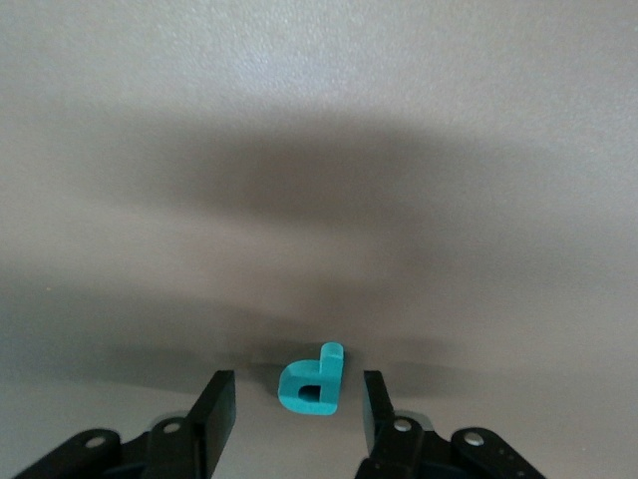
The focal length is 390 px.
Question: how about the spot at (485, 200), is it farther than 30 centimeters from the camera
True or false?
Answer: false

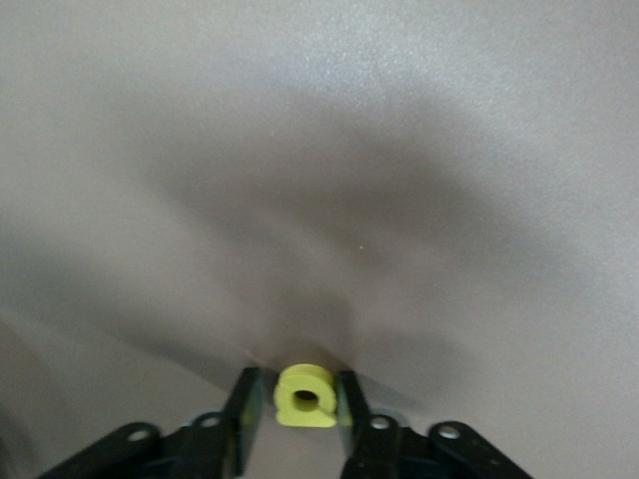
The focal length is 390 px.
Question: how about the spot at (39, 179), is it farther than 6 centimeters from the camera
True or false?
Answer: true

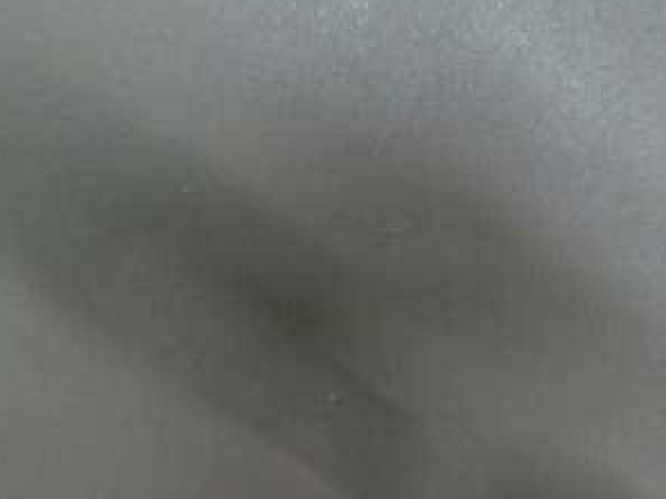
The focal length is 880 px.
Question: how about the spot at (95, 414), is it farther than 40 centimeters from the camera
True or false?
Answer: false

